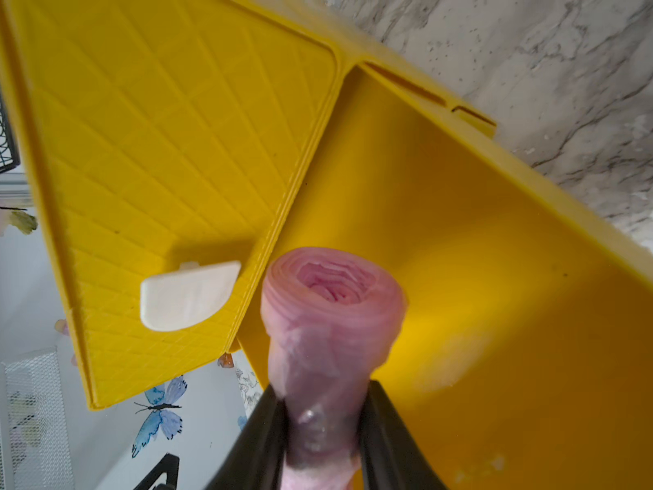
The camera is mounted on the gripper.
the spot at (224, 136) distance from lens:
77 millimetres
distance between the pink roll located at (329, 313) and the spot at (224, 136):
56 millimetres
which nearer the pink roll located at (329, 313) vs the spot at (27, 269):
The pink roll located at (329, 313)
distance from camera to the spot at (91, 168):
64 millimetres
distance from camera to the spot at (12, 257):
477 millimetres
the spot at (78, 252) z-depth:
77 millimetres
